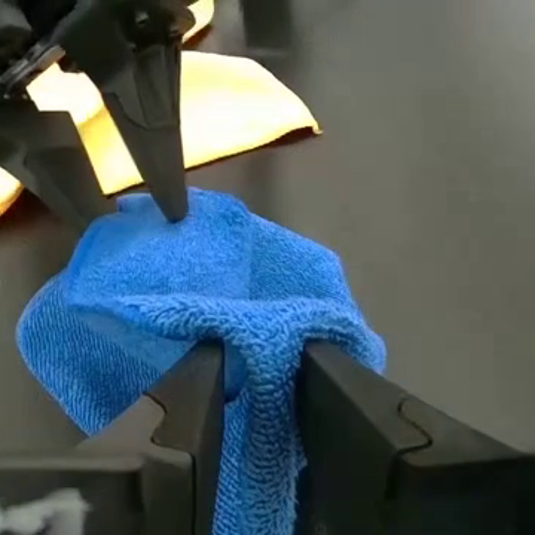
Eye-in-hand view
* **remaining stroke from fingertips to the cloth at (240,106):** 244 millimeters
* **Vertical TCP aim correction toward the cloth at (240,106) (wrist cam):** up
